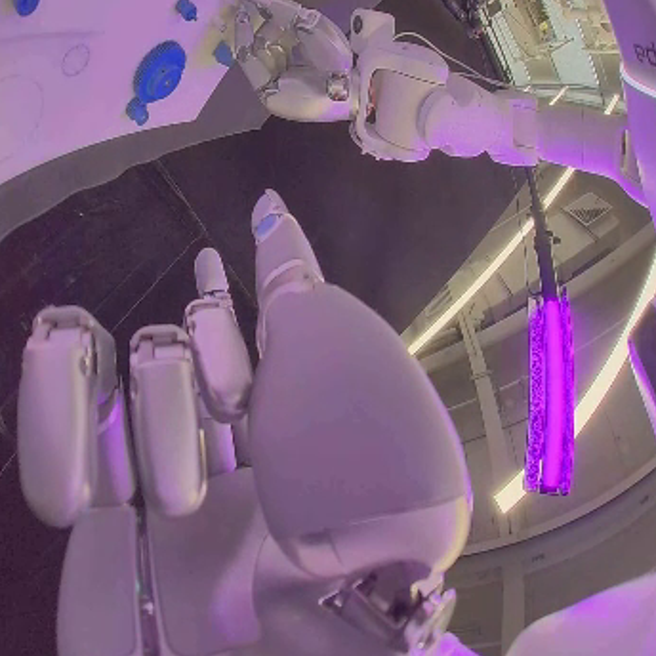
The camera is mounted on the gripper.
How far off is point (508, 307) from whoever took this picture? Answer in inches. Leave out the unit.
111
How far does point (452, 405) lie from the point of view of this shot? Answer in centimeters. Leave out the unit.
267
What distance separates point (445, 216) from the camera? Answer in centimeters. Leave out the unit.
124
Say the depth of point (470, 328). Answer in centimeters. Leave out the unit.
266
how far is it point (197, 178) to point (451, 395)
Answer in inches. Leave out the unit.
113
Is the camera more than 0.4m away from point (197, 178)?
Yes.
